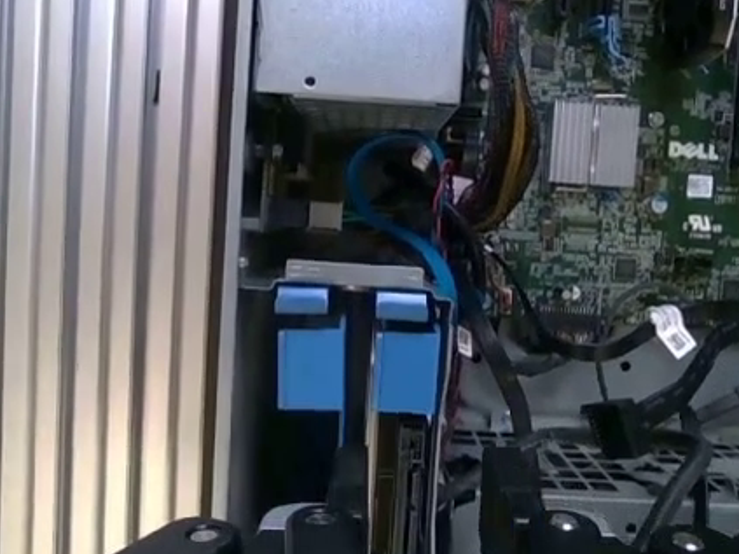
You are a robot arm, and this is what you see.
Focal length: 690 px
the black connector at pixel (610, 430) vs the power supply at pixel (367, 7), which is further away
(A) the black connector (B) the power supply
Answer:
(B) the power supply
What's the range from the camera to the disk at pixel (404, 481)?
(A) 23.2 cm (B) 15.6 cm
Answer:
(A) 23.2 cm
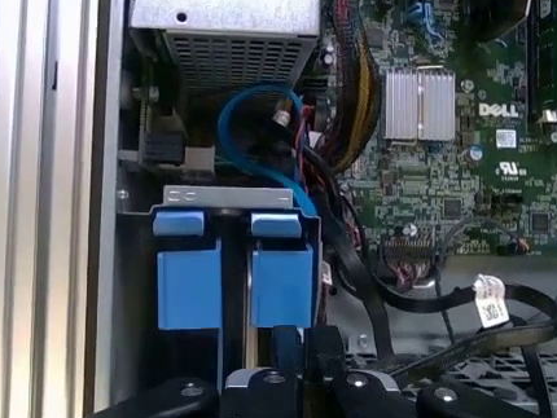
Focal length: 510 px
the point at (385, 18) vs the disk at pixel (283, 284), which is further away
(A) the disk at pixel (283, 284) (B) the point at (385, 18)
Answer:
(B) the point at (385, 18)
What's the range from the camera to the point at (185, 56)?
(A) 32.3 cm (B) 18.9 cm
Answer:
(B) 18.9 cm
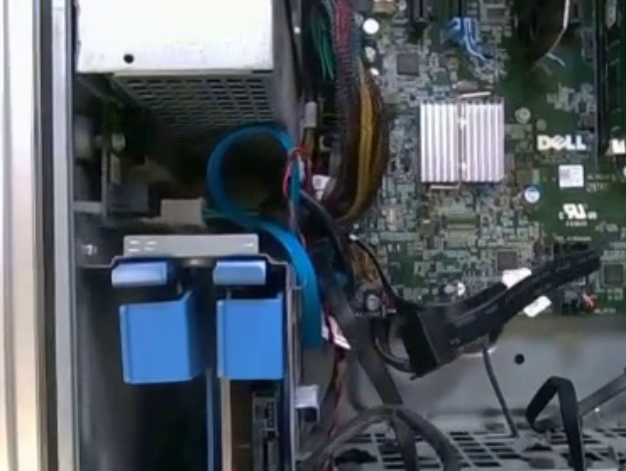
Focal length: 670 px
the motherboard at pixel (562, 144) vs the grey drive cage at pixel (192, 246), which is further away
(A) the motherboard (B) the grey drive cage
Answer:
(A) the motherboard
What's the range from the camera to the point at (464, 443)?
(A) 17.6 cm (B) 9.6 cm (C) 58.3 cm (D) 32.0 cm
Answer:
(D) 32.0 cm
